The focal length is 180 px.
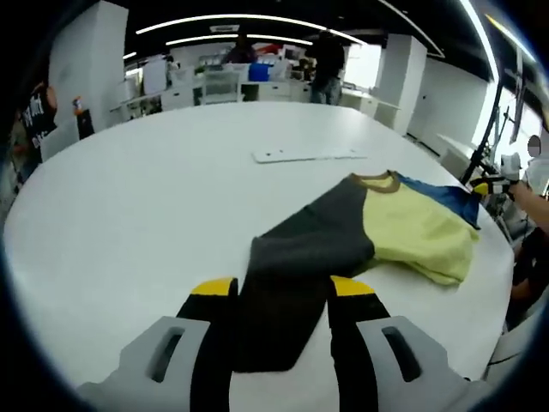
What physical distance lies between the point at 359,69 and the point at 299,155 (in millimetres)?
5492

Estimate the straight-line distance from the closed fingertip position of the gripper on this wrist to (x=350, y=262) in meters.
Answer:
0.09

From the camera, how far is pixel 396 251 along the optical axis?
18.0 cm

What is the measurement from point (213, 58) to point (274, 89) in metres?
4.73

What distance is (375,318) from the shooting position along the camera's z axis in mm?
62

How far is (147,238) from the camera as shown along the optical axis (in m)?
0.19

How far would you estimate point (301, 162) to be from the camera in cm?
36.2

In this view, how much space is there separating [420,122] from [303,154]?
4.95m

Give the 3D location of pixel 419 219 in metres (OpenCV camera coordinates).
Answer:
(0.254, 0.029, 0.264)

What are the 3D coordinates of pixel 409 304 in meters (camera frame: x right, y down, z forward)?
(0.154, 0.121, 0.153)

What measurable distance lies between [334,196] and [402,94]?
423.0cm

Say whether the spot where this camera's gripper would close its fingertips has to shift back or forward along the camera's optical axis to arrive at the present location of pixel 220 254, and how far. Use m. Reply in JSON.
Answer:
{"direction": "forward", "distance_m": 0.068}

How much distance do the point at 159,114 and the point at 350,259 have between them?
36.00 inches

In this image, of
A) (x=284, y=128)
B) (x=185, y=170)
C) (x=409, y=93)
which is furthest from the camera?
(x=409, y=93)

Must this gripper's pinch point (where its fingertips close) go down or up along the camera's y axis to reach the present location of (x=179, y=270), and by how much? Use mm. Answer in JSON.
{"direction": "down", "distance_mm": 24}

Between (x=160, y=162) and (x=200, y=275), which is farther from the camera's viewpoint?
(x=160, y=162)

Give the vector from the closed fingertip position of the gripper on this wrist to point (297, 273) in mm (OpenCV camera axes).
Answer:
(17, 13, 32)

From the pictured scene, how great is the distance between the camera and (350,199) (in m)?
0.28

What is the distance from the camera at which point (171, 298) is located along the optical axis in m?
0.14

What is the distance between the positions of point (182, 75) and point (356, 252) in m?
2.29

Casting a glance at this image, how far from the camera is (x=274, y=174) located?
319mm

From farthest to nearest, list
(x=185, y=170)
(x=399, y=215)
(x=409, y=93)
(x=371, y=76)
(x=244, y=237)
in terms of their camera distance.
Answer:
(x=371, y=76)
(x=409, y=93)
(x=185, y=170)
(x=399, y=215)
(x=244, y=237)

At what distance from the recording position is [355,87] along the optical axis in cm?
372.4

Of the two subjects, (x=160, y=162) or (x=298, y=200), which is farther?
(x=160, y=162)

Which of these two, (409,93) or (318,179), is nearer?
(318,179)

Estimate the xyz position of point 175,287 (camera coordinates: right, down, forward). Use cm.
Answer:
(-11.2, 8.8, 15.3)

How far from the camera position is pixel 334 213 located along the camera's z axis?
255 mm
